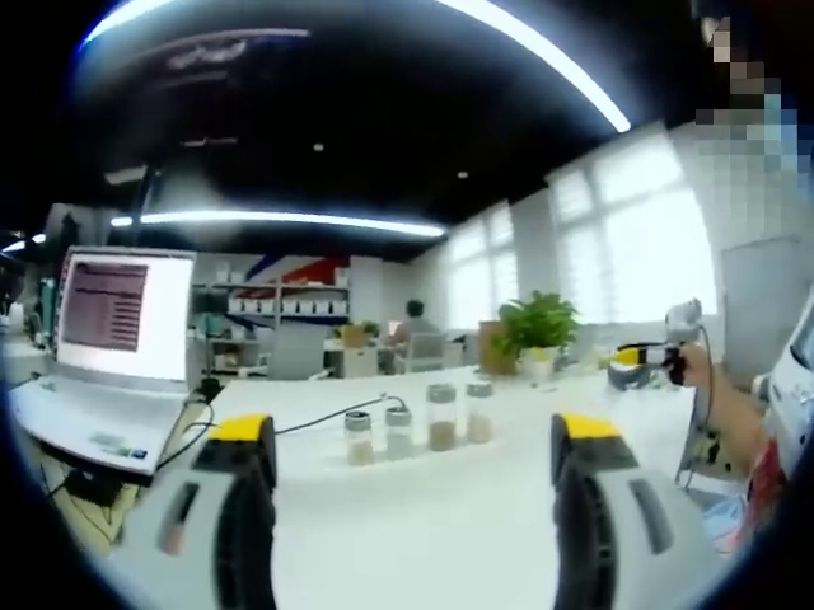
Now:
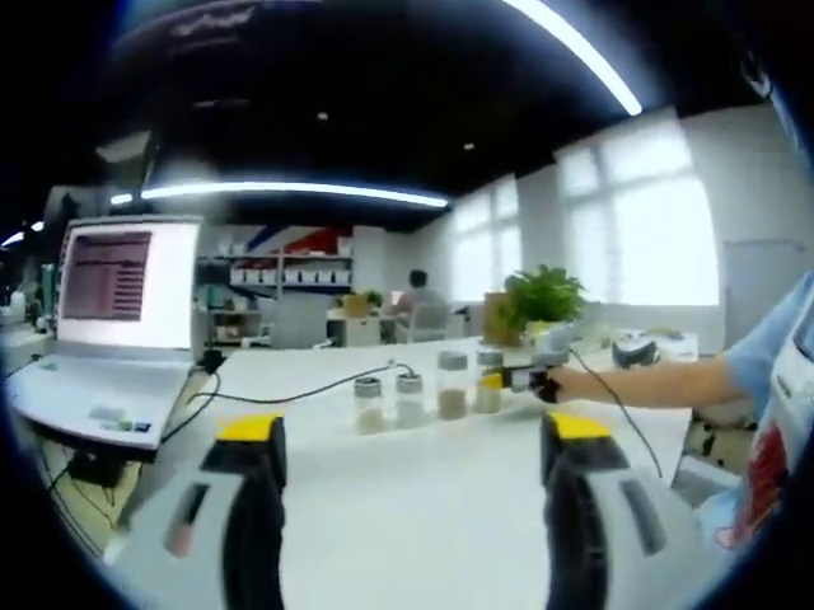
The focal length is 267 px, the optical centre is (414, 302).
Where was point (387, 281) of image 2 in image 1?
[384, 311]
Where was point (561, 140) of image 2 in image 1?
[552, 163]
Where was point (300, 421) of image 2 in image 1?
[293, 451]
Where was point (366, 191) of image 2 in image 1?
[362, 221]
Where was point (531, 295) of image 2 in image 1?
[524, 322]
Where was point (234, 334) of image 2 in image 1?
[233, 363]
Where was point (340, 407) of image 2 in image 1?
[331, 439]
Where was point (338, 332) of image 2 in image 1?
[336, 362]
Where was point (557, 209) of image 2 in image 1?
[550, 233]
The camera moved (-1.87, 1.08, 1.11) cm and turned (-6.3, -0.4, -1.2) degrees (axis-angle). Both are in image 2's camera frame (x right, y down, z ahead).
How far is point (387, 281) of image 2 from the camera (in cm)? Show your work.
In image 1: (384, 311)
Lens distortion: small
Corrected for the turn = (384, 311) rotated by (6.3, 0.4, 1.2) degrees = (386, 281)
Disparity in x = 386 − 387 = -1 px, too small to triangulate
Depth by eye ≈ 542.5 cm
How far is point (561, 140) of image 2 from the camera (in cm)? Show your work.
In image 1: (552, 163)
Lens distortion: too large to triangulate
Depth by eye ≈ 224.9 cm
